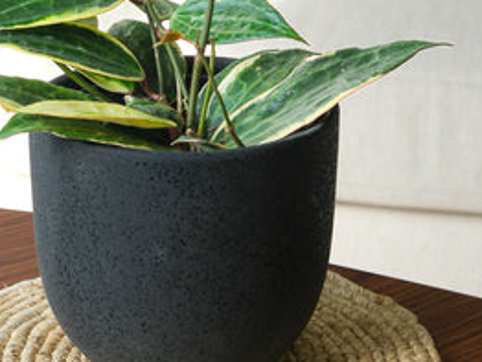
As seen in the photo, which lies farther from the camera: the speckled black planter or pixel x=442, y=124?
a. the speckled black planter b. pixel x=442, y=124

b. pixel x=442, y=124

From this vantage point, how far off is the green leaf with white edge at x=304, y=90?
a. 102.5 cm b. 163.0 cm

a. 102.5 cm

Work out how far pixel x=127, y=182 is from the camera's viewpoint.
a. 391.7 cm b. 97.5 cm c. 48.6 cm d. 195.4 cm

b. 97.5 cm

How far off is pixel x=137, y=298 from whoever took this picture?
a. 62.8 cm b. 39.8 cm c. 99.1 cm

c. 99.1 cm

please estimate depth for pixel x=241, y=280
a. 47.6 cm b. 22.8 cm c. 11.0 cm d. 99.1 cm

d. 99.1 cm

